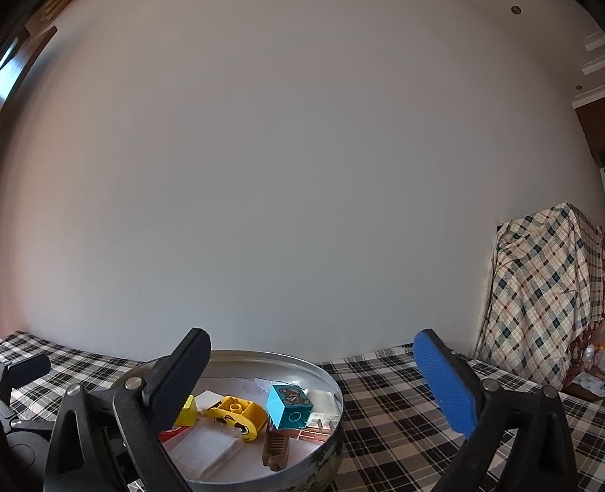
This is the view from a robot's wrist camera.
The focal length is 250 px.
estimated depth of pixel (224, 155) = 44 cm
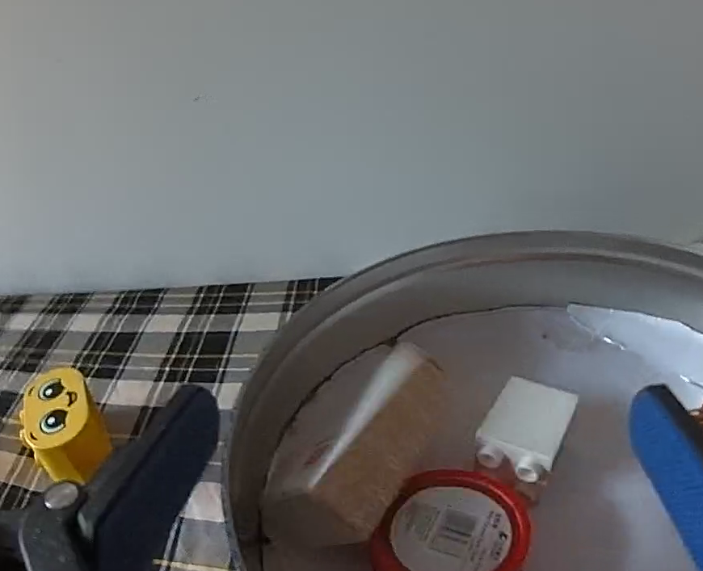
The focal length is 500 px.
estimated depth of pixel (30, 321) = 34 cm
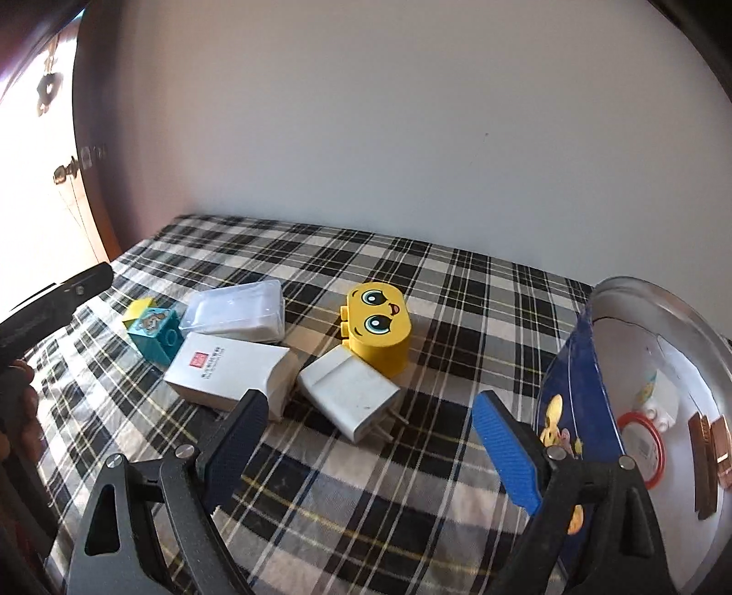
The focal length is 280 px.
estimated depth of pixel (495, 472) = 12 cm
